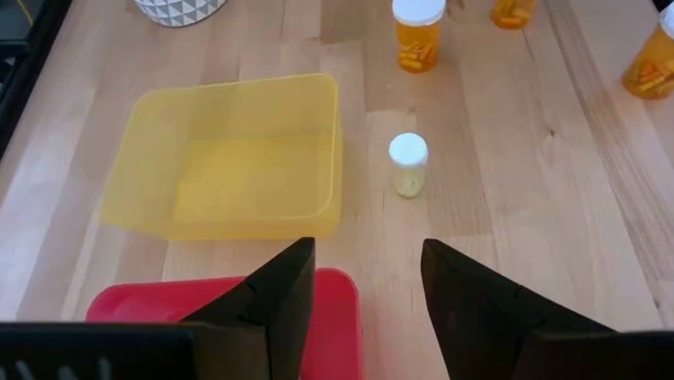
Work out how far the small white-capped bottle at (407, 160) is from the camera's viewpoint.

Depth: 0.253 m.

Distance of the yellow bin at (229, 158) from the lens?

Maybe 0.354 m.

From where this photo was taken, how far away is the surface at (224, 215)?

Maybe 0.328 m.

Which one's nearer, the surface at (381, 356) or the surface at (96, 235)?

The closer one is the surface at (381, 356).

What's the distance to the surface at (180, 243) from the camera position?

Looks like 0.326 m.

What is the true 3D distance from the small white-capped bottle at (407, 160) to the yellow bin at (229, 158)?

approx 0.186 m

The surface at (667, 163) is how far from the camera?

I'd estimate 0.278 m.

